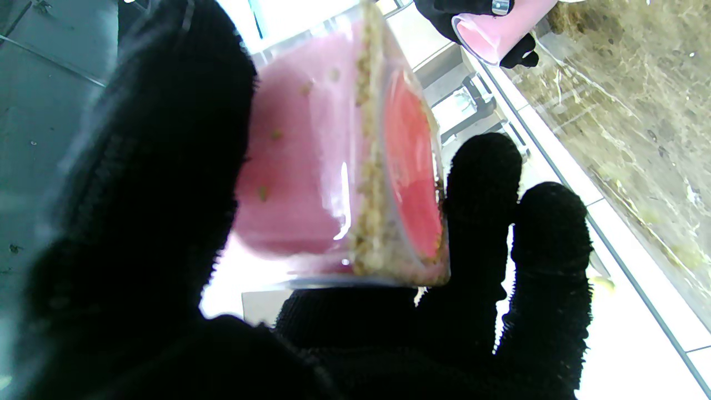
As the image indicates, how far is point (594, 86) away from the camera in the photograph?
0.305 metres

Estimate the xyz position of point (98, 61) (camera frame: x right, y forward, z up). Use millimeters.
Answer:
(-2015, 2306, 1103)

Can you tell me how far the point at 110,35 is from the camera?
241.5 cm

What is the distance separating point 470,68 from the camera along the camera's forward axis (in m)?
0.755

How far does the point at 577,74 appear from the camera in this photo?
0.322m

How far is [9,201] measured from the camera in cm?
171.9

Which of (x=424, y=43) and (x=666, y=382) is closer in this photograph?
(x=666, y=382)

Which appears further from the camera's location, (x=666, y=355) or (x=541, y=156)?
(x=541, y=156)

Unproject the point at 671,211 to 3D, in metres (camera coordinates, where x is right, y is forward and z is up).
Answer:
(0.314, 0.300, -0.008)

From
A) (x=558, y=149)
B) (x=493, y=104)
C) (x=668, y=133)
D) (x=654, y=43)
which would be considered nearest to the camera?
(x=654, y=43)

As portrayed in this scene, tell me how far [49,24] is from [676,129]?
3.444m

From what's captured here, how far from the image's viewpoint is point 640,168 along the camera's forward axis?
0.310 m

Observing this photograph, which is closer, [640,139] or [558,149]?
[640,139]

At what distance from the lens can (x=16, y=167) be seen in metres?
1.780

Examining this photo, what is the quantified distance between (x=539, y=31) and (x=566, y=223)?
0.366m

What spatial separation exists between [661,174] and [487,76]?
515 mm

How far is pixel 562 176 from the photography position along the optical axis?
557 millimetres

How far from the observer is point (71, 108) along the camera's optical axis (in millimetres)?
2089

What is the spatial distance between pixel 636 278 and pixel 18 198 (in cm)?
276.8

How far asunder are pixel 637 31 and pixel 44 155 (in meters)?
2.787

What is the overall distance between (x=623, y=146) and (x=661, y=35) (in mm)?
154

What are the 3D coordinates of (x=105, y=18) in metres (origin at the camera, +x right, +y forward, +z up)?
(-2.067, 2.419, 1.507)

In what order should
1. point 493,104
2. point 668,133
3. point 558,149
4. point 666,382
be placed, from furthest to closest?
point 493,104
point 558,149
point 666,382
point 668,133
